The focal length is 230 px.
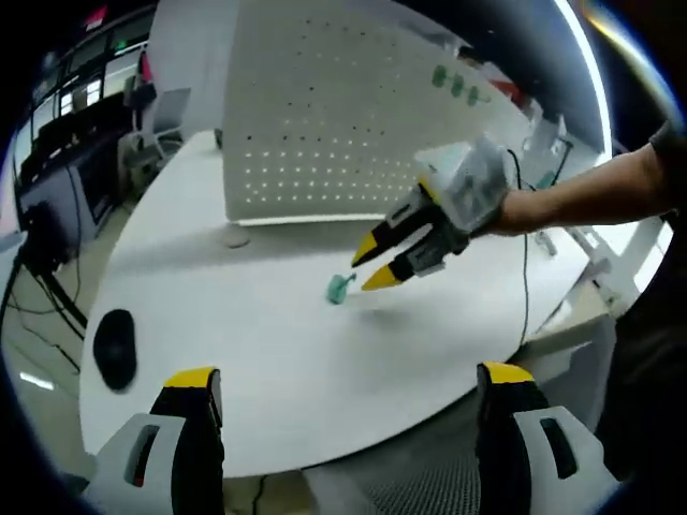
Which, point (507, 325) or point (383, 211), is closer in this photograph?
point (507, 325)

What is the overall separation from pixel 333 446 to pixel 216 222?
37.8cm

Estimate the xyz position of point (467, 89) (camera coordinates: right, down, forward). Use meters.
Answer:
(0.233, -0.334, 0.299)

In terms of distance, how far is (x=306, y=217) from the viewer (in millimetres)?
402

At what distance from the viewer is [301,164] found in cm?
32.4

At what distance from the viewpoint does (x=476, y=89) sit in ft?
0.987

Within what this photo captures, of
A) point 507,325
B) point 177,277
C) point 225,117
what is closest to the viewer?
point 225,117

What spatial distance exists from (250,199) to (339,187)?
15.3 centimetres

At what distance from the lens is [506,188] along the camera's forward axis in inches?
5.06

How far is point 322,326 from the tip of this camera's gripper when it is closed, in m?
0.143

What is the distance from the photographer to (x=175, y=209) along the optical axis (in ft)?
1.165

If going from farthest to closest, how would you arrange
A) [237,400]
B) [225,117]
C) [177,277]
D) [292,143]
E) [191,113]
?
[191,113], [292,143], [177,277], [225,117], [237,400]

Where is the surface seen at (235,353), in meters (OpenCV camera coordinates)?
(-0.119, 0.098, 0.210)

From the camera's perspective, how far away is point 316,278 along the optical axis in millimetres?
316

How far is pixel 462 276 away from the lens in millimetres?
396

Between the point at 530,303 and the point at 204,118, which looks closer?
the point at 530,303

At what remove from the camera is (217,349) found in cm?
20.7

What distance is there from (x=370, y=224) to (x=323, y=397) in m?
0.333

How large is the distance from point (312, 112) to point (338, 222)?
0.695 ft

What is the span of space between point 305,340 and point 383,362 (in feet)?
0.307

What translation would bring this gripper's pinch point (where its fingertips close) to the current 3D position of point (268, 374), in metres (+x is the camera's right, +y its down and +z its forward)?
(-0.077, 0.065, 0.080)

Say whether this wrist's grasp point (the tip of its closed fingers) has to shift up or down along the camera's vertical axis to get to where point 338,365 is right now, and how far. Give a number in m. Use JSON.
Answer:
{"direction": "down", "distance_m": 0.062}

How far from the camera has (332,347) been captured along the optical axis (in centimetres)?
24.6

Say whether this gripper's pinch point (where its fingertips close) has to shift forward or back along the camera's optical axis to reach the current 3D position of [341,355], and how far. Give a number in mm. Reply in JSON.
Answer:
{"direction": "forward", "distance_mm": 116}

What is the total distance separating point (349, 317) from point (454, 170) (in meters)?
0.207

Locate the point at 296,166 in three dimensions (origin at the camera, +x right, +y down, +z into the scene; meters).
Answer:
(-0.077, -0.147, 0.325)
